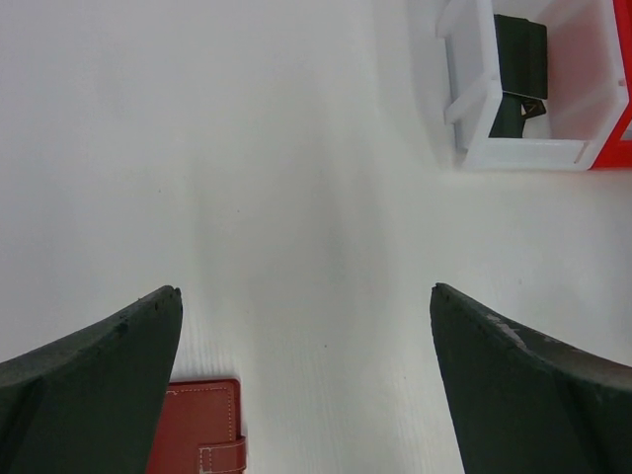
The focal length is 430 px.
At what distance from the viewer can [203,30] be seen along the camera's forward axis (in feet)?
1.25

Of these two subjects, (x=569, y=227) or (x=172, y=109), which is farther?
(x=569, y=227)

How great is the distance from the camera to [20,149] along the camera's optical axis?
0.34 meters

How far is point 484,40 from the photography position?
1.091ft

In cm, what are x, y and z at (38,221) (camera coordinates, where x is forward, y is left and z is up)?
(33.2, 22.0, 1.2)

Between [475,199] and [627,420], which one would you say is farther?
[475,199]

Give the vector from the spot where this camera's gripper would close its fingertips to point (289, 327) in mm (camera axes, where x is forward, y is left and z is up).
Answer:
(199, 17, -55)

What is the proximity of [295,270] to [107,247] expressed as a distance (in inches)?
5.98

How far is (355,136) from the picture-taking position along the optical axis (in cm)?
38.4

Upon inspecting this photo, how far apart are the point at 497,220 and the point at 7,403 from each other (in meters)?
0.39

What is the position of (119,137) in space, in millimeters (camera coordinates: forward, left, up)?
(353, 163, 83)

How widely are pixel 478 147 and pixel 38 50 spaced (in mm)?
379

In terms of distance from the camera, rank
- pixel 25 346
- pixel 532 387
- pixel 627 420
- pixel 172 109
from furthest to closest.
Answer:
pixel 172 109, pixel 25 346, pixel 532 387, pixel 627 420

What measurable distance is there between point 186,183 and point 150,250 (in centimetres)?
6.2

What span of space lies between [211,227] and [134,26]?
0.634 ft

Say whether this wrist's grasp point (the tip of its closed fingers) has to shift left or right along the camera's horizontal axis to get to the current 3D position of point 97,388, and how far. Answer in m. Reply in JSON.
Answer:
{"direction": "left", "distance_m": 0.042}

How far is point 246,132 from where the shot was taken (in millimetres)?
370

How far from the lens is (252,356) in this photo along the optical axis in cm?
34.0

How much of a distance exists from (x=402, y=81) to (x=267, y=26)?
0.14 m

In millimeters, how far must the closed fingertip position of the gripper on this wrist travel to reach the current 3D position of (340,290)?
213

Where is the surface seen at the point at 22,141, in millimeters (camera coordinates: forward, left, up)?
(340, 238, 77)

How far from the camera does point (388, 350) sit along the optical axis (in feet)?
1.17

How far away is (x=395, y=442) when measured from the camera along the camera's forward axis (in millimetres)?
345

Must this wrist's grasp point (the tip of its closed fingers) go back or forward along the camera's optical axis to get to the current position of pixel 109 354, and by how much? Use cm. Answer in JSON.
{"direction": "back", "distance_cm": 5.6}

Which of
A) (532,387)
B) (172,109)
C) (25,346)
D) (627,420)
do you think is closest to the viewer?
(627,420)

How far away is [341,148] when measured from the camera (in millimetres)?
380
